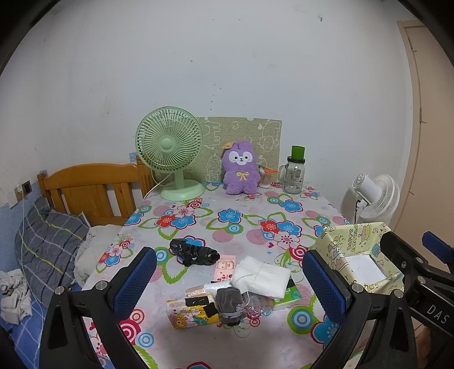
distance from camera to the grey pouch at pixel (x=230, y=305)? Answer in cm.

Close to 21 cm.

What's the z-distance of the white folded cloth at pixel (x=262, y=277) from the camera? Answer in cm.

Maybe 25 cm.

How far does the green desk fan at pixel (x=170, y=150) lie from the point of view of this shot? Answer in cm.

48 cm.

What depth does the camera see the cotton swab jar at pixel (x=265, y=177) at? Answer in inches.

Looks like 27 in.

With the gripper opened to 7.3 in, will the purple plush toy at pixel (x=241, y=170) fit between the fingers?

Yes

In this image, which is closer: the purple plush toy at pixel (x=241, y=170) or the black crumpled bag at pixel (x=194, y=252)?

The black crumpled bag, it seems.

